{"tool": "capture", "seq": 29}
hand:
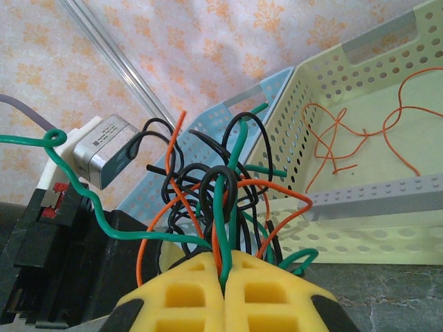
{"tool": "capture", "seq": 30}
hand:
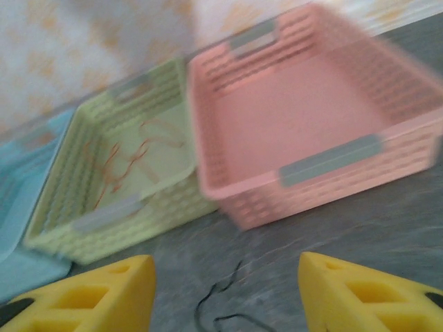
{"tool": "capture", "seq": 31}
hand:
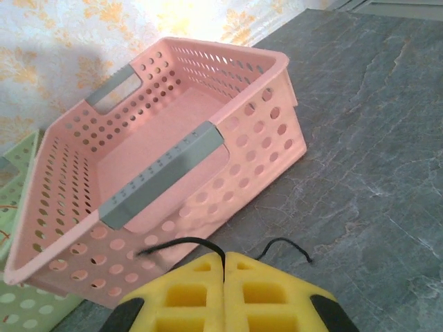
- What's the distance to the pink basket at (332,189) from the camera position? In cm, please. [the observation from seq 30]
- 24.8 centimetres.
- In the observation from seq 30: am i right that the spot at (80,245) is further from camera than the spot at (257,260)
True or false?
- True.
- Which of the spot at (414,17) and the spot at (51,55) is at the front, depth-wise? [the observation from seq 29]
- The spot at (414,17).
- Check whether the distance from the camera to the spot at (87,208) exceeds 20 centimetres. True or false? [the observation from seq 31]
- True.
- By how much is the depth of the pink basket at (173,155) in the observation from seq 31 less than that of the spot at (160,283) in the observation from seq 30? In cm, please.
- 13.7 centimetres.
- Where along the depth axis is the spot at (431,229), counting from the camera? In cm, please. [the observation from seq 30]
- 22.1 centimetres.
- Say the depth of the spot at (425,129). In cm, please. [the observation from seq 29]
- 26.1 centimetres.
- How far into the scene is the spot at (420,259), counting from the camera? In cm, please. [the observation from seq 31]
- 13.3 centimetres.
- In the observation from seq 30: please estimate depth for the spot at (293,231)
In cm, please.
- 26.5 centimetres.
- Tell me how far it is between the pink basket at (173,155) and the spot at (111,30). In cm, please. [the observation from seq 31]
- 30.8 centimetres.
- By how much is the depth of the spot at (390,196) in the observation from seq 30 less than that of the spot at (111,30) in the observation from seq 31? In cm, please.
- 11.5 centimetres.
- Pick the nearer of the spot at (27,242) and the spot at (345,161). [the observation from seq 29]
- The spot at (27,242).
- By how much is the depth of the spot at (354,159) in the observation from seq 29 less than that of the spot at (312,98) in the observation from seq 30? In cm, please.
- 9.1 centimetres.
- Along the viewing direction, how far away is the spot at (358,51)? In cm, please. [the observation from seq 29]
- 34.9 centimetres.
